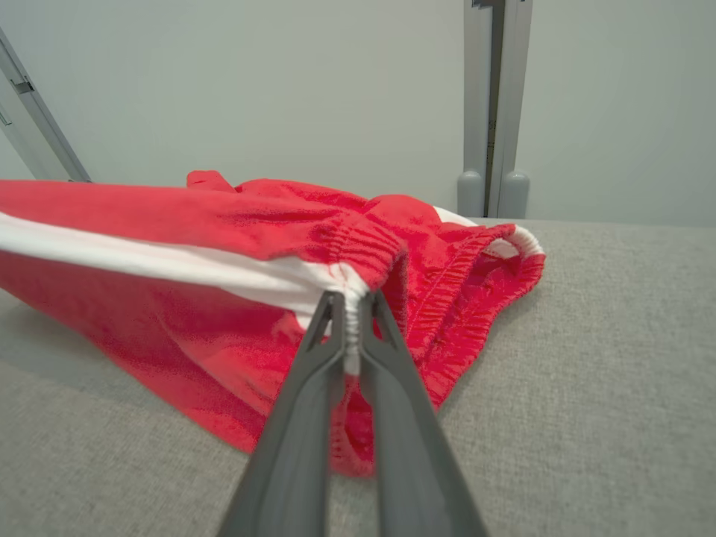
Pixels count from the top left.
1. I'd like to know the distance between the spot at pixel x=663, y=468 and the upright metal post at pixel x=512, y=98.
19.9 in.
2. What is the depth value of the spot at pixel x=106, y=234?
5.7 in.
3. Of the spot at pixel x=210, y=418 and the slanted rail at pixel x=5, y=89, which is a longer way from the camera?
The slanted rail at pixel x=5, y=89.
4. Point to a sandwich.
Not visible.
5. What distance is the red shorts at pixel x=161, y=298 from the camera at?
6.0 in.
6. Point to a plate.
Not in this picture.
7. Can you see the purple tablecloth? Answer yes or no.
No.
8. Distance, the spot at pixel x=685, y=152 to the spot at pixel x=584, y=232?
14.7 in.
